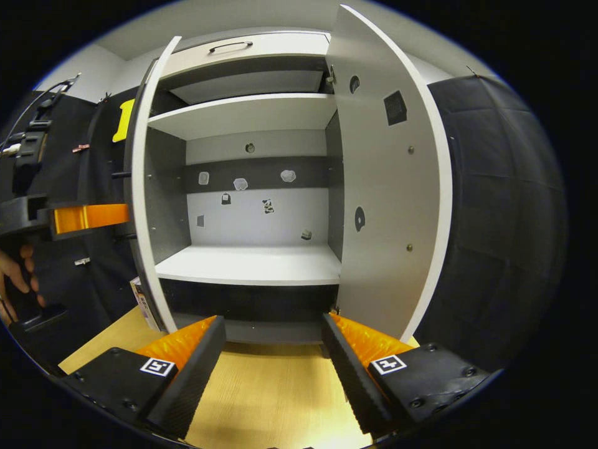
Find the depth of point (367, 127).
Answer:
24.0 centimeters
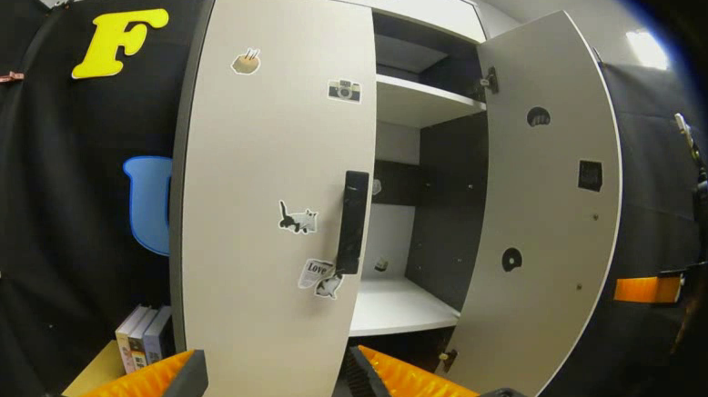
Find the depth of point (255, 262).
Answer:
36.5 centimeters
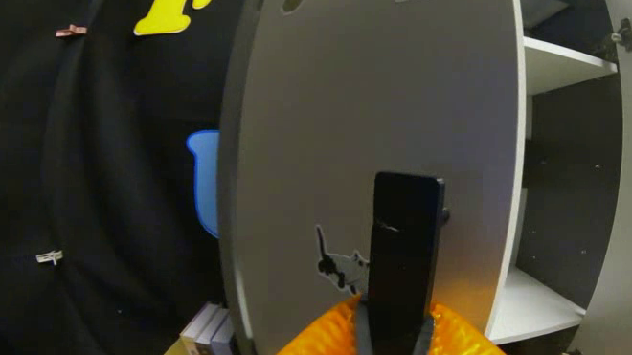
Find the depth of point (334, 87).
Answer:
15.2 centimeters
